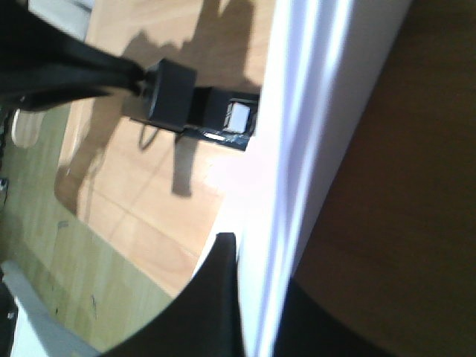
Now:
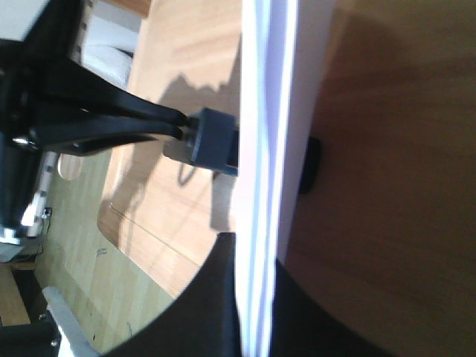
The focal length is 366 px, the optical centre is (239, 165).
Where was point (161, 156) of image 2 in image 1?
[121, 119]
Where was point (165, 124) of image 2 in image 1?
[120, 76]
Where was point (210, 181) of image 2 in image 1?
[172, 145]
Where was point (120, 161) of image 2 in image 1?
[78, 125]
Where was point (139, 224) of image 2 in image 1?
[98, 191]
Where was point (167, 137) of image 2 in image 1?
[123, 92]
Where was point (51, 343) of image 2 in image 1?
[8, 316]
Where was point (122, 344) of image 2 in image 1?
on the gripper
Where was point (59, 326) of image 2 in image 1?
[16, 298]
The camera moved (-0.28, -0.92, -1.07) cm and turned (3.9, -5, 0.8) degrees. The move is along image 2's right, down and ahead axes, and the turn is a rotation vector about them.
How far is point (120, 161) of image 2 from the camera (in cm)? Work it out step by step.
In image 1: (78, 125)
Lens distortion: small
With the camera's turn undone = (78, 125) rotated by (-3.9, 5, -0.8) degrees = (115, 153)
Disparity in y = 153 - 161 = -8 px, too small to triangulate
Depth ≈ 47.4 cm
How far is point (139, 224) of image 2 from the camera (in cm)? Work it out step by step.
In image 1: (98, 191)
Lens distortion: small
With the camera's turn undone = (98, 191) rotated by (-3.9, 5, -0.8) degrees = (133, 217)
Disparity in y = 217 - 224 = -7 px, too small to triangulate
Depth ≈ 40.6 cm
